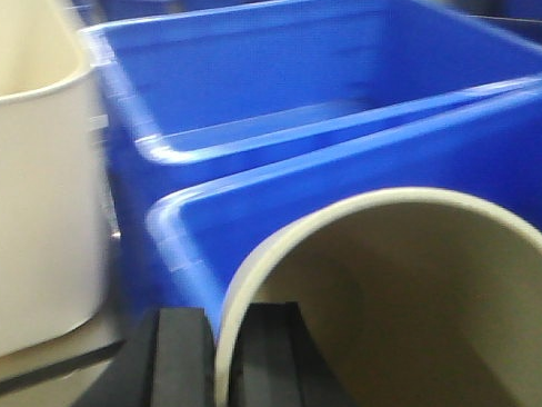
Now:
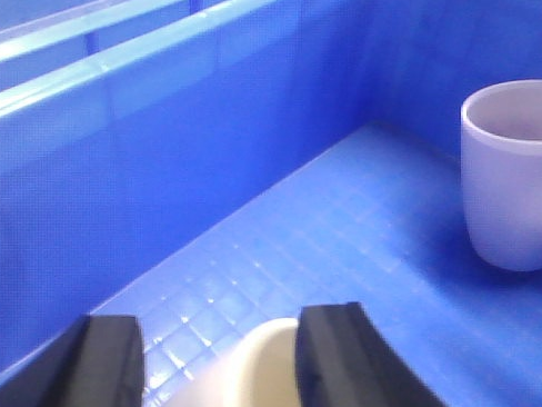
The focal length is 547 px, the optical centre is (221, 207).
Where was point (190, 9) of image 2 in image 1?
[384, 126]
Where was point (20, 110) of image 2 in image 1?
[283, 174]
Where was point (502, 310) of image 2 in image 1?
out of view
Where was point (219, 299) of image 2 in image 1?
hidden
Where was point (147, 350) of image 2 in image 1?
hidden
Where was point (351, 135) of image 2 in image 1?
hidden
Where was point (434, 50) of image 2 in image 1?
out of view
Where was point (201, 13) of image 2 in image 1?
[395, 130]
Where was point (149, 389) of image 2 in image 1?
hidden
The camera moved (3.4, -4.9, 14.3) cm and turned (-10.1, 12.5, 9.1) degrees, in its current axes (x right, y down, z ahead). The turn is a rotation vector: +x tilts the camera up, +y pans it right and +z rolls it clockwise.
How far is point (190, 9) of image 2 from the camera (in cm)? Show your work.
Match in image 1: (384, 126)
Lens distortion: small
With the camera's turn undone = (384, 126) rotated by (10.1, -12.5, -9.1) degrees = (242, 13)
Disparity in x = 242 − 190 = 52 px
Pixels from centre = 242 − 221 = 21 px
Depth = (focal length × move right − pixels from centre × move ahead) ÷ disparity = (547 × 3.4 − 21 × 14.3) ÷ 52 = (1859.8 − 300.3) ÷ 52 = 1559.5 ÷ 52 = 30.0 cm
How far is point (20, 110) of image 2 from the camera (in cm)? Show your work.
Match in image 1: (283, 174)
Lens distortion: small
With the camera's turn undone = (283, 174) rotated by (10.1, -12.5, -9.1) degrees = (149, 75)
Disparity in x = 149 − 20 = 129 px
Pixels from centre = 149 − 221 = -72 px
Depth = (focal length × move right − pixels from centre × move ahead) ÷ disparity = (547 × 3.4 − (-72) × 14.3) ÷ 129 = (1859.8 − (-1029.6)) ÷ 129 = 2889.4 ÷ 129 = 22.4 cm
